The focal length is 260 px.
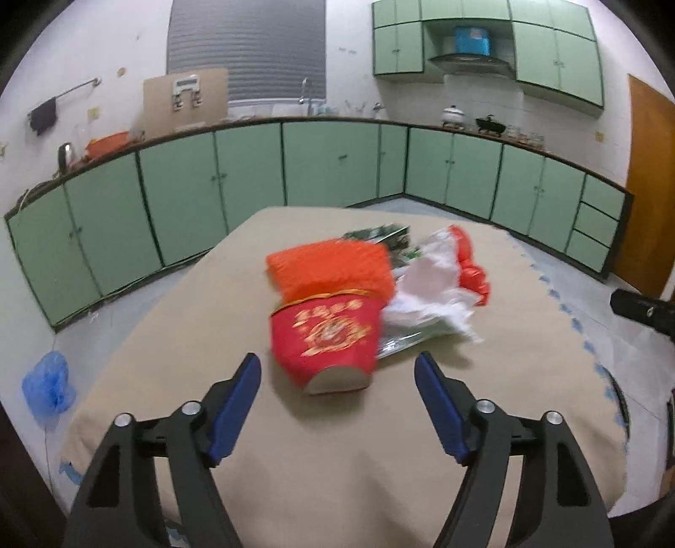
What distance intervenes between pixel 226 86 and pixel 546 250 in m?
2.607

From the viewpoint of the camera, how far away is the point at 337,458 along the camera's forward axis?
14.9 cm

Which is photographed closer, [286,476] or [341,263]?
[286,476]

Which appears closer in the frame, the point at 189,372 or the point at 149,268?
the point at 189,372

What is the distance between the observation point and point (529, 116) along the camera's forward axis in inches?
58.86

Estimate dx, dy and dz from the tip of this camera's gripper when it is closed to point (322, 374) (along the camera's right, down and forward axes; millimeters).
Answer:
(-10, 23, 32)

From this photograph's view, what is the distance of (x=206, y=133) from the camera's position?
1077 mm

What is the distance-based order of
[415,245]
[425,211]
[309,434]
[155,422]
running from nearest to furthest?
[155,422], [309,434], [415,245], [425,211]

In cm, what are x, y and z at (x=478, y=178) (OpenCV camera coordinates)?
(118.3, -91.5, 180.5)

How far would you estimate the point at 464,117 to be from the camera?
78.55 inches

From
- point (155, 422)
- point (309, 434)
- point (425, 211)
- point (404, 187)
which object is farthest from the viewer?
point (404, 187)

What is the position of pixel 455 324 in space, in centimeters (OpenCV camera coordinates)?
(10.1, 3.2, 20.5)

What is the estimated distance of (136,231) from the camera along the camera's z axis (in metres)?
1.044

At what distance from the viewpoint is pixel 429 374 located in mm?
95

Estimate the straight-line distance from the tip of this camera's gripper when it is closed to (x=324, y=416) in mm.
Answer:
78

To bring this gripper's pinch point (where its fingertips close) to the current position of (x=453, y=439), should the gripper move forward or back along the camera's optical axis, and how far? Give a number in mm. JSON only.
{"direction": "back", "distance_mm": 65}

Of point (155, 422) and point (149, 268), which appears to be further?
point (149, 268)

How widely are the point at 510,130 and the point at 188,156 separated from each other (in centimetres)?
232.8

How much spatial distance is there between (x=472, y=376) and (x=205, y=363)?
246 mm

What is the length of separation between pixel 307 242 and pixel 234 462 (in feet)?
1.121

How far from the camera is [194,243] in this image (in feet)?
4.374

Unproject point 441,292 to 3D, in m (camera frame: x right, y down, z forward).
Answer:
(0.105, 0.006, 0.249)

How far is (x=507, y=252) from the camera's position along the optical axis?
0.399 metres

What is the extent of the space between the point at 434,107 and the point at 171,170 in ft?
8.566

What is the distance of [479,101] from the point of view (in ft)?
5.867

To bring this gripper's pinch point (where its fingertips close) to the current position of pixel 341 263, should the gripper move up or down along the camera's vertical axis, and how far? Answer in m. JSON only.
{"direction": "up", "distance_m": 0.057}

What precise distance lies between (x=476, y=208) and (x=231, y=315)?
7.384 feet
